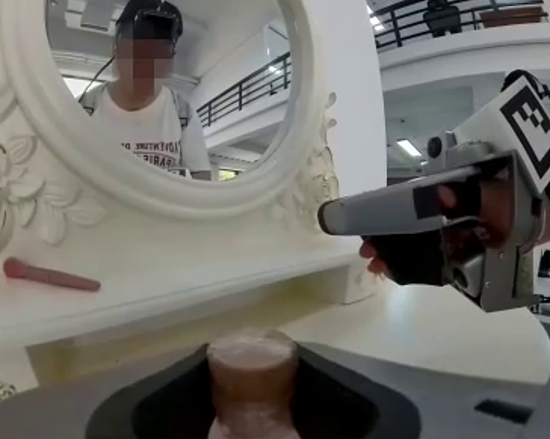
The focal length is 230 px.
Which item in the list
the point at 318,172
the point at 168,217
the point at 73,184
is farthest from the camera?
the point at 318,172

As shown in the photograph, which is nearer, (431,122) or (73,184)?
(73,184)

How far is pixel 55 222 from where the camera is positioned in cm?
16.4

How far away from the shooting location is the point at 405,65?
7.524 ft

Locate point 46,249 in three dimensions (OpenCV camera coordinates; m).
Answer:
(-0.222, 0.027, 0.158)

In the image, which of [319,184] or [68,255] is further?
[319,184]

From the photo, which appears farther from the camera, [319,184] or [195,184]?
[319,184]

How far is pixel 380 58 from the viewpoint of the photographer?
2.440 metres

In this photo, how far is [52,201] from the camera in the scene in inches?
6.35

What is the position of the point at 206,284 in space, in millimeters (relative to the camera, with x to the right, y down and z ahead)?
(-56, 53, 176)

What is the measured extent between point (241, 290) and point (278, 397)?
126 mm

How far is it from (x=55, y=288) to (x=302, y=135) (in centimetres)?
42.4

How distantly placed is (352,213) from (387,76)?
10.465 ft

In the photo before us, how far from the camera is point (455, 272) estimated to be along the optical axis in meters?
0.167

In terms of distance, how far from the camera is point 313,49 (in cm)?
43.6

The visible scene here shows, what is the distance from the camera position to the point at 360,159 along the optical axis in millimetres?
646

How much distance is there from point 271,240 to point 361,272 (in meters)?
0.164

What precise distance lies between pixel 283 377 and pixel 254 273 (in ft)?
0.466

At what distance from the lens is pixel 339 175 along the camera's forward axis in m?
0.531

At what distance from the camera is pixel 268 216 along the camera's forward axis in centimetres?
37.2

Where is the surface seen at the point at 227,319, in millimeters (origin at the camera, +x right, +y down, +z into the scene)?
(-68, 147, 312)

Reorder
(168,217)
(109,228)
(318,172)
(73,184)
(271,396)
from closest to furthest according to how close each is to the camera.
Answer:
(271,396) < (73,184) < (109,228) < (168,217) < (318,172)

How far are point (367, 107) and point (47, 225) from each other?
2.800 feet
